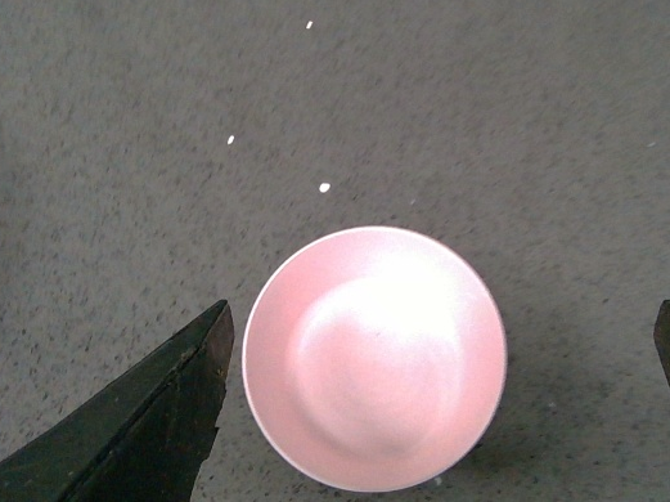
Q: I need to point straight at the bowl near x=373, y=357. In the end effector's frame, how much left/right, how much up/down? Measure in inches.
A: The gripper should go 0.7 in to the left and 5.5 in down.
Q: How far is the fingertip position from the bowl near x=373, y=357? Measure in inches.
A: 7.2 in away.
